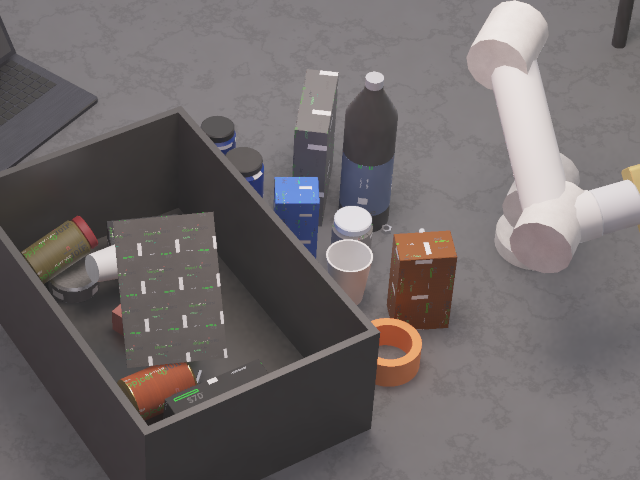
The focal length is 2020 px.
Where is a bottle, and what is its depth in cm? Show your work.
Pixel: (369, 151)
Edge pixels: (343, 150), (394, 153)
Apparent size = √((394 − 343)² + (153 − 150)²) = 51 px
Actual size ≈ 8.5 cm
Distance = focal length × actual size / apparent size = 2020 × 8.5 / 51 = 336.7 cm
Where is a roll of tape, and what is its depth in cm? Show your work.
Pixel: (403, 341)
Edge pixels: (395, 319), (399, 384)
Apparent size = √((399 − 395)² + (384 − 319)²) = 65 px
Actual size ≈ 11.0 cm
Distance = focal length × actual size / apparent size = 2020 × 11.0 / 65 = 341.8 cm
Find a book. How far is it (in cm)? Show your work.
Pixel: (170, 289)
Edge pixels: (163, 217), (177, 362)
Apparent size = √((177 − 163)² + (362 − 217)²) = 146 px
Actual size ≈ 22.7 cm
Distance = focal length × actual size / apparent size = 2020 × 22.7 / 146 = 314.1 cm
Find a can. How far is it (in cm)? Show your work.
Pixel: (73, 284)
Edge pixels: (65, 270), (85, 300)
Apparent size = √((85 − 65)² + (300 − 270)²) = 36 px
Actual size ≈ 6.0 cm
Distance = focal length × actual size / apparent size = 2020 × 6.0 / 36 = 336.7 cm
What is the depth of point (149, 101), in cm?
371.0
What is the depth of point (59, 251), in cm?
327.6
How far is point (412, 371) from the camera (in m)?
3.230
